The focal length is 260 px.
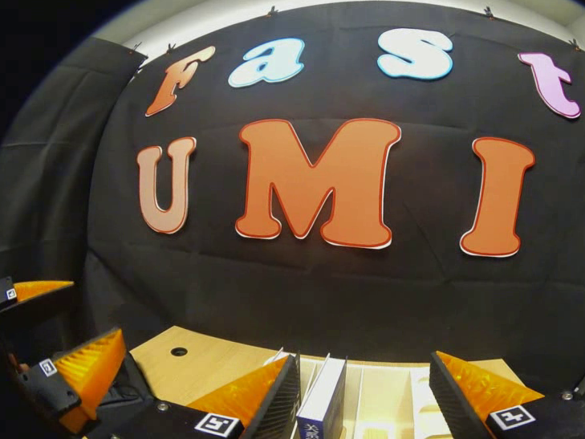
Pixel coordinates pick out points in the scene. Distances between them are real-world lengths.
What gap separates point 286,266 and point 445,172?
1.370 feet

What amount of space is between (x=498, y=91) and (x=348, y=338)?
78.7 cm

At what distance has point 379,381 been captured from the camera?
0.326 metres

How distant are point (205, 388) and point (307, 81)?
0.850 metres

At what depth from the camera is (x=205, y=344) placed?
703 millimetres

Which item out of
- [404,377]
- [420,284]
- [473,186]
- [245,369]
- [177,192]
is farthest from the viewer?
[177,192]

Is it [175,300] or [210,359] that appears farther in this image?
[175,300]

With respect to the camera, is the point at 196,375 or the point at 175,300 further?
the point at 175,300

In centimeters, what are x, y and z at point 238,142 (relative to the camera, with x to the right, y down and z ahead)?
(-13.5, -20.8, 58.3)

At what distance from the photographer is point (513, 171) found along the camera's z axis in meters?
0.377

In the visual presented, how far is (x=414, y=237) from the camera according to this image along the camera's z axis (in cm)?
46.9

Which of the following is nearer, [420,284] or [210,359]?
[420,284]

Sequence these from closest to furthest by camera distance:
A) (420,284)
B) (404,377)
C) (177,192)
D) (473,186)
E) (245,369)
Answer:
(404,377) → (473,186) → (420,284) → (245,369) → (177,192)

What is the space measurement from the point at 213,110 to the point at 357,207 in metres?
0.479

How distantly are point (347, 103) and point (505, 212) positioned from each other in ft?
1.380

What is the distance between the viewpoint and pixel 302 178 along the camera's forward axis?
0.531 metres

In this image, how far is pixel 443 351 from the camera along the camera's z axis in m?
0.488

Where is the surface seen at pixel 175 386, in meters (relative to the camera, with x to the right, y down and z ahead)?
(-0.334, 0.442, 0.469)

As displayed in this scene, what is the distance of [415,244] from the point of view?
471mm

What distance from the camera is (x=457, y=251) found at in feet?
1.447

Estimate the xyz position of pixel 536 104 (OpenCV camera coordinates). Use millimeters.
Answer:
(526, -351, 336)

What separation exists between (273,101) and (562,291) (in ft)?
2.927

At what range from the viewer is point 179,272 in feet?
2.367
